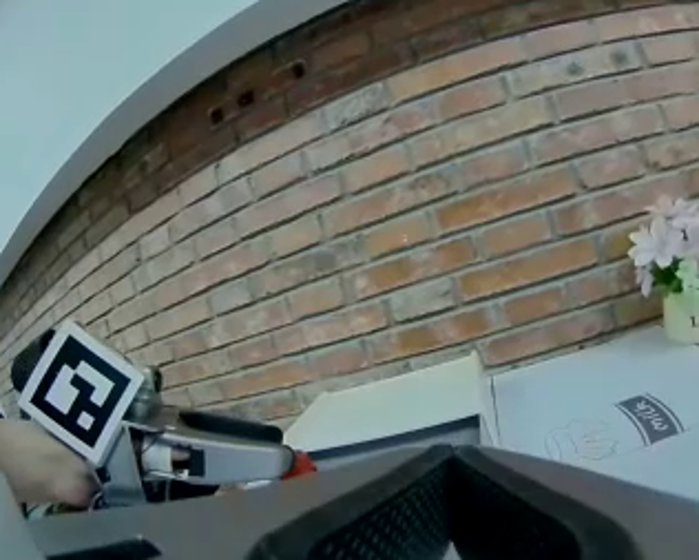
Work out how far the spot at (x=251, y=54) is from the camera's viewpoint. ~61.5 cm
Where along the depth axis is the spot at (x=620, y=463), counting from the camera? ~20.8 cm
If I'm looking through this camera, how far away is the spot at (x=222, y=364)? ~73.4 cm
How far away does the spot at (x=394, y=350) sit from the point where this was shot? ~57.7 cm
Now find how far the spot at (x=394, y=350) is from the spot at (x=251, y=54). ~63.8 cm
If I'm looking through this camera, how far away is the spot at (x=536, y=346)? ~48.0 cm
